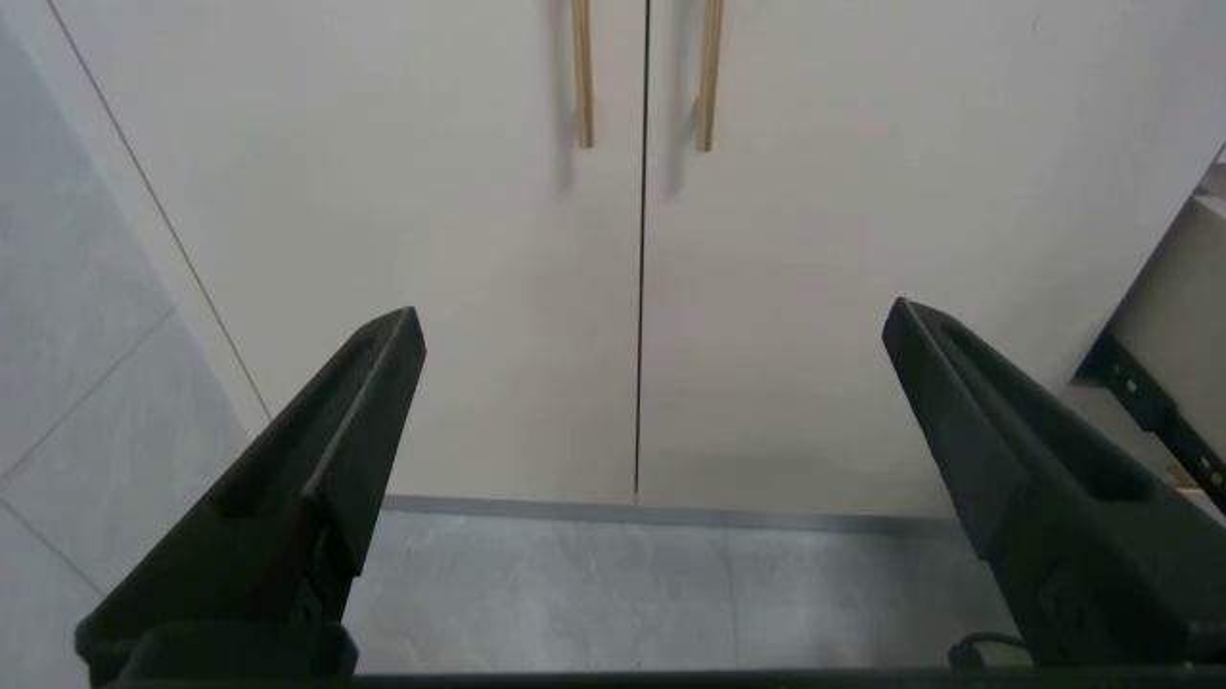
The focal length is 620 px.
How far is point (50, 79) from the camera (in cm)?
43.8
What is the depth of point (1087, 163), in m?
0.446
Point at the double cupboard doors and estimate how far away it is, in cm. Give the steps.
Location: (864, 288)
Edge pixels: (188, 258), (1144, 258)
Size in the image = 1144 - 188 = 956 px
True size: about 80.2 cm
Depth = focal length * true size / size in the image = 620 * 80.2 / 956 = 52.0 cm
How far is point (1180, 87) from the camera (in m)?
0.408
